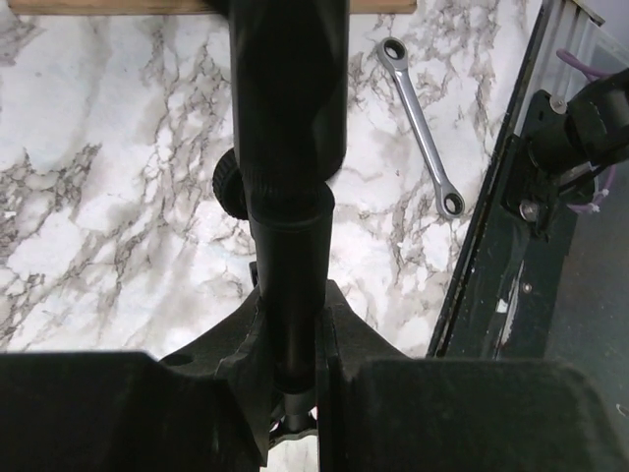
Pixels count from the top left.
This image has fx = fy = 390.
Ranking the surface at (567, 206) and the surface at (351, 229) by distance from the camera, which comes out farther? Farther: the surface at (567, 206)
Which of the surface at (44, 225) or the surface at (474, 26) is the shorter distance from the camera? The surface at (44, 225) is in front.
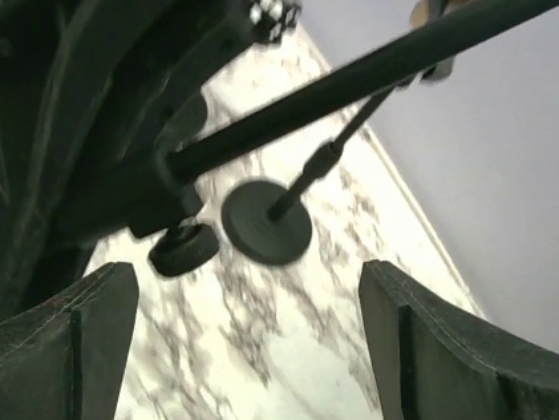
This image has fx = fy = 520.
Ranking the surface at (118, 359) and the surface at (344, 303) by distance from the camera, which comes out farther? Farther: the surface at (344, 303)
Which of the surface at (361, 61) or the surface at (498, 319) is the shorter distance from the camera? The surface at (361, 61) is in front.
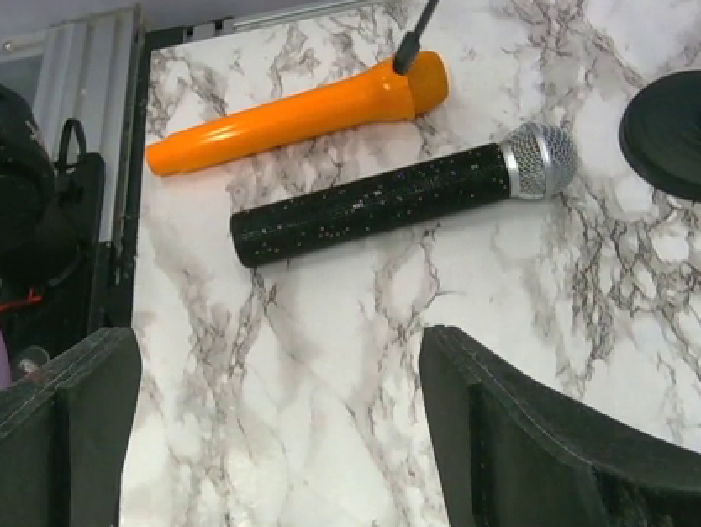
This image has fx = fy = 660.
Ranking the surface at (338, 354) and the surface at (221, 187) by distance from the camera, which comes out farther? Farther: the surface at (221, 187)
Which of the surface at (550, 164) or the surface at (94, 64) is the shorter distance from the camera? The surface at (550, 164) is in front.
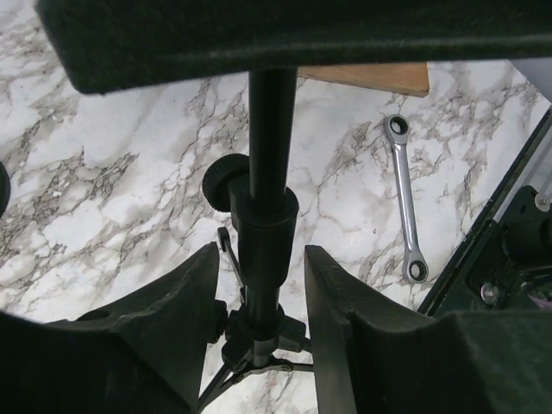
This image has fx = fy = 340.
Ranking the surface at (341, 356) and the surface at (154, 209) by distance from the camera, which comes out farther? Farther: the surface at (154, 209)
